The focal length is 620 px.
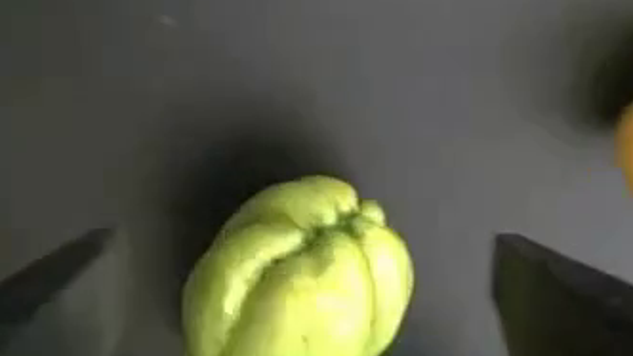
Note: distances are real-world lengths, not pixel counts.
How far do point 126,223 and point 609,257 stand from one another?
0.683 feet

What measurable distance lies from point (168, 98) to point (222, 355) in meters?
0.08

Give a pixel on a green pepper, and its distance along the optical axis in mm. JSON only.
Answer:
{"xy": [296, 299], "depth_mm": 145}

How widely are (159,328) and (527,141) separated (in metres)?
0.15

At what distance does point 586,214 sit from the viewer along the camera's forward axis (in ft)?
0.87

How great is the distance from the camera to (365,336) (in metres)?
0.16

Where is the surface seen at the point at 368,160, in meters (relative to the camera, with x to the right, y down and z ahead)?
(0.018, -0.006, 0.218)

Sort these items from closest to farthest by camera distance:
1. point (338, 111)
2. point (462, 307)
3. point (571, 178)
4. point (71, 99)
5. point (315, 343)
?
point (315, 343), point (71, 99), point (338, 111), point (571, 178), point (462, 307)

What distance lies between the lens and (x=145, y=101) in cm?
18.2

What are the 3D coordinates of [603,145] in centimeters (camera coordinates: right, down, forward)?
(10.8, -1.3, 24.5)

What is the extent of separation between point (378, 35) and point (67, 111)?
9.7cm

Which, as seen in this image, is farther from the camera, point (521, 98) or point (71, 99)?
point (521, 98)

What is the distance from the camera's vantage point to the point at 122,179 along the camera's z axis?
0.20 metres

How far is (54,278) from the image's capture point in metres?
0.08

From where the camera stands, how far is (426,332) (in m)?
0.28

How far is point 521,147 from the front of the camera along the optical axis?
23.4 cm

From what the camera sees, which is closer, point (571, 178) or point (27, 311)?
point (27, 311)

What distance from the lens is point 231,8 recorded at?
0.17 m
